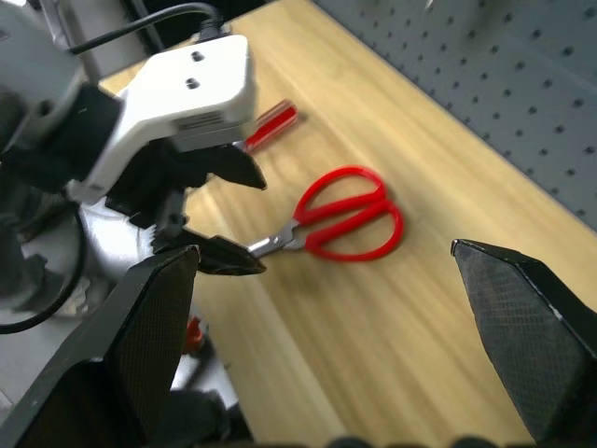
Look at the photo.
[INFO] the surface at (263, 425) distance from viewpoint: 9.6 inches
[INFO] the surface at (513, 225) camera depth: 11.2 inches
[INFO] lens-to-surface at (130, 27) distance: 8.2 inches
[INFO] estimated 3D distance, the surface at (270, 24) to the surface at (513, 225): 14.9 inches
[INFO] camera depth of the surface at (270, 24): 18.6 inches
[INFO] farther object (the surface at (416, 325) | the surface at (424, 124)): The surface at (424, 124)
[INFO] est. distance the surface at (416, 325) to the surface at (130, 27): 10.3 inches
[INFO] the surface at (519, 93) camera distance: 10.6 inches
